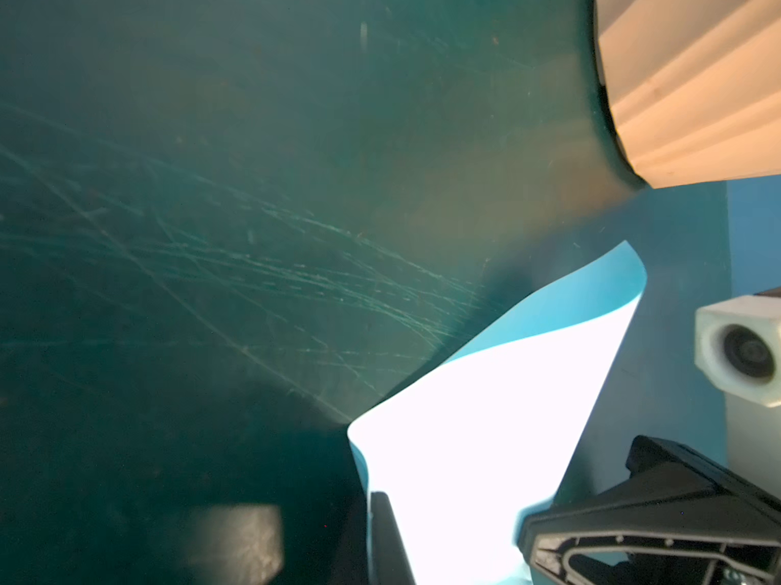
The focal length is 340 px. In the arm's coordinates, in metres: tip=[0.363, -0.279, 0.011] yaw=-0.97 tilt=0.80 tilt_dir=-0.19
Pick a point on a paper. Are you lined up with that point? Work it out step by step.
Paper: at (466, 445)
Going straight down, the gripper lands at: (365, 485)
Gap right in the picture: about 0.041 m
Gap up in the picture: about 0.003 m
Picture right, in the arm's axes = (cos(yaw), sin(yaw)) = (cos(-0.97), sin(-0.97)) = (0.565, -0.825)
Picture up, in the arm's axes = (-sin(yaw), cos(yaw)) = (0.825, 0.565)
Move = gap right * picture right + gap up * picture up = 0.041 * (0.565, -0.825) + 0.003 * (0.825, 0.565) = (0.026, -0.032) m
Target = tip + move = (0.363, -0.279) + (0.026, -0.032) = (0.389, -0.311) m
Length of the move = sqrt(0.026^2 + (-0.032)^2) = 0.041 m
Lined up (within 0.02 m)? 0.041 >= 0.02, so no
